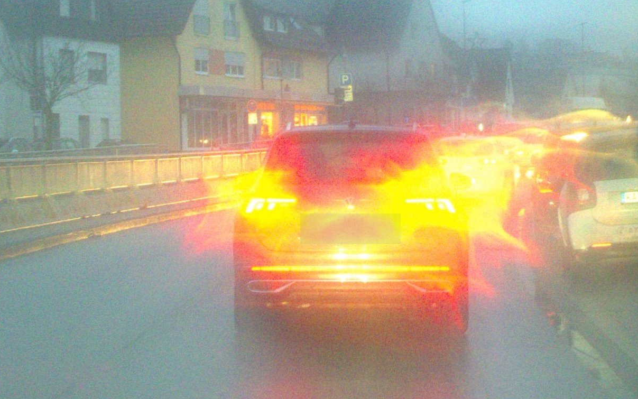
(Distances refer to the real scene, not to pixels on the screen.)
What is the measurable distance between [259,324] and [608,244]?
6.23 metres

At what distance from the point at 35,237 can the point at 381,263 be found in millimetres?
12889

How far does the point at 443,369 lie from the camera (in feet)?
41.9

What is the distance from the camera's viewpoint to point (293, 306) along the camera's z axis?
13.0 m

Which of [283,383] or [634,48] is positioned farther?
[634,48]

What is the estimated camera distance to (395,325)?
507 inches

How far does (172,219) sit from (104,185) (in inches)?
750

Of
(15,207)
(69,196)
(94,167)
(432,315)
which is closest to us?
(432,315)

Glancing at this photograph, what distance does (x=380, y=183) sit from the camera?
1297cm

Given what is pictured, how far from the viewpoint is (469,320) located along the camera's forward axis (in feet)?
42.5

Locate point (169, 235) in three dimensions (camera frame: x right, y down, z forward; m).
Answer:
(-1.05, 0.26, 12.86)

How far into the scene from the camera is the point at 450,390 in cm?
1105

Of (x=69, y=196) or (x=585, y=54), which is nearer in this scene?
(x=69, y=196)

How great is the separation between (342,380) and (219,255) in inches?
49.2

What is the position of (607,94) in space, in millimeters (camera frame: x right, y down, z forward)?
(7949, -2877, 49645)

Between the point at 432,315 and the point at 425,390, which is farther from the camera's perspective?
the point at 432,315

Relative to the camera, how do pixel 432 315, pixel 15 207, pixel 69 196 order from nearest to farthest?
pixel 432 315 < pixel 15 207 < pixel 69 196

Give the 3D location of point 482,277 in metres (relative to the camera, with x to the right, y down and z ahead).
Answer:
(1.17, 0.55, 12.94)

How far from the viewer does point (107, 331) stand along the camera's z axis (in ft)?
46.9

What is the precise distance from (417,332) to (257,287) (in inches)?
46.9

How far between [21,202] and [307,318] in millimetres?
14556

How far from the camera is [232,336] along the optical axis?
13028 millimetres

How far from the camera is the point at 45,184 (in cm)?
2811
